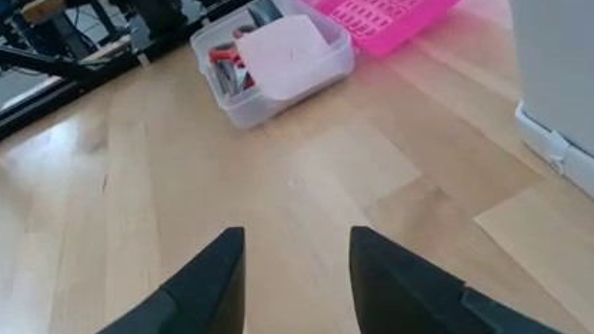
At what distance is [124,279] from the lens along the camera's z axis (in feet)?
1.108

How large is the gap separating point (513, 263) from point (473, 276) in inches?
0.80

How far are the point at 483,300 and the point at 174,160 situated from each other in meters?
0.396

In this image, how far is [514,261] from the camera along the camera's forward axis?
0.788ft

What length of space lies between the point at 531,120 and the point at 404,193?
0.275ft

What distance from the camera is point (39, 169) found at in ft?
1.812

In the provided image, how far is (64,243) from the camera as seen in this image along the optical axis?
40.4 cm

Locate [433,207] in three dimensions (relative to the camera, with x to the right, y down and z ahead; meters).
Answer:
(0.081, 0.024, 0.285)

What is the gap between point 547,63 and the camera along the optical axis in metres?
0.234

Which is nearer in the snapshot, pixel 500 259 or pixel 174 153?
pixel 500 259

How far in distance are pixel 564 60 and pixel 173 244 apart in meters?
0.273

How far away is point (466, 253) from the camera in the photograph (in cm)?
25.4

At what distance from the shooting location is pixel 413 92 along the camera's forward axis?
0.382 metres

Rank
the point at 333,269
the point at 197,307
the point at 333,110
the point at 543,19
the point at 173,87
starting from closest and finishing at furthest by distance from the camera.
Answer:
the point at 197,307
the point at 543,19
the point at 333,269
the point at 333,110
the point at 173,87

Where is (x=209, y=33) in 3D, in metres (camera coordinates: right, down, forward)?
(-0.109, -0.164, 0.565)

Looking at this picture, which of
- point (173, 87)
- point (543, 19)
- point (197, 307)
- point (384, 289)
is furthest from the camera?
point (173, 87)

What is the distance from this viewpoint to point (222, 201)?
0.366 meters

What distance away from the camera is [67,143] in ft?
1.889

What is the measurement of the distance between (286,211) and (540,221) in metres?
0.156

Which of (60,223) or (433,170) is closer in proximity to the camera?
(433,170)

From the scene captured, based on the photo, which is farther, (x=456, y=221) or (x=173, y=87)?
(x=173, y=87)

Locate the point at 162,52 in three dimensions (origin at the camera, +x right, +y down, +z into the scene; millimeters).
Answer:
(-202, -172, 680)

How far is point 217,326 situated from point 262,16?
456 millimetres
